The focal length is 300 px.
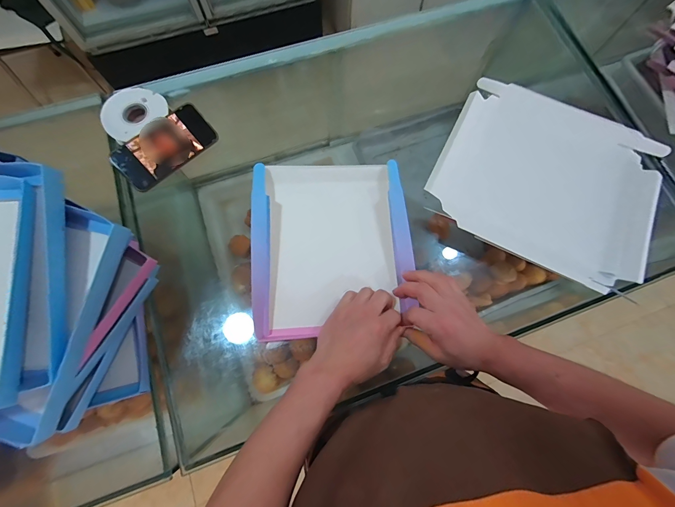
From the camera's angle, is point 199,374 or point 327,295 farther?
point 199,374

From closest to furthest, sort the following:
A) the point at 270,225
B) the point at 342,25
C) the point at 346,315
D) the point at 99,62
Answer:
the point at 346,315, the point at 270,225, the point at 99,62, the point at 342,25

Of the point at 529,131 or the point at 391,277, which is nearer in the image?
the point at 391,277

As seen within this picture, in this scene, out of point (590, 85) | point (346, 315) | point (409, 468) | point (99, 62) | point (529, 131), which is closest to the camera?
point (409, 468)

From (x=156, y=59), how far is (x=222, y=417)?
1732 millimetres

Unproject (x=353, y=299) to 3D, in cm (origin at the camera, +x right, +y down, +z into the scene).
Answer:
(2.2, 6.3, 41.2)

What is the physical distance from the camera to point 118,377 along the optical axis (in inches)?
16.54

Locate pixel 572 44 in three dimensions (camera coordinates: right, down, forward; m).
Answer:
(0.477, -0.424, 0.609)

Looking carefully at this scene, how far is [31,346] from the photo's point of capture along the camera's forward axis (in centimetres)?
31.4

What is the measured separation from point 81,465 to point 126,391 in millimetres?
457

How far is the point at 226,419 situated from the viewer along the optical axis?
2.184ft

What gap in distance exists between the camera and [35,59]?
1.650 m

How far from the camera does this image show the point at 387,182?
0.498 m

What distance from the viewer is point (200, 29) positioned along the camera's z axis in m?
1.450

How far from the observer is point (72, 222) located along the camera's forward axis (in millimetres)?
346

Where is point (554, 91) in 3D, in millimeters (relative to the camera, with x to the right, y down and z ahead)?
(515, -385, 713)

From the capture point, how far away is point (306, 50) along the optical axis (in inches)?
23.05

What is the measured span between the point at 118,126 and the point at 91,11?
144.5cm

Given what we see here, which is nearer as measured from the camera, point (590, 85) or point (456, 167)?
point (456, 167)

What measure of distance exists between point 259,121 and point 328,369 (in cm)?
138.8

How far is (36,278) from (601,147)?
842 millimetres

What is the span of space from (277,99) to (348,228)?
1.196 meters

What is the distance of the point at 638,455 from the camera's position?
308mm
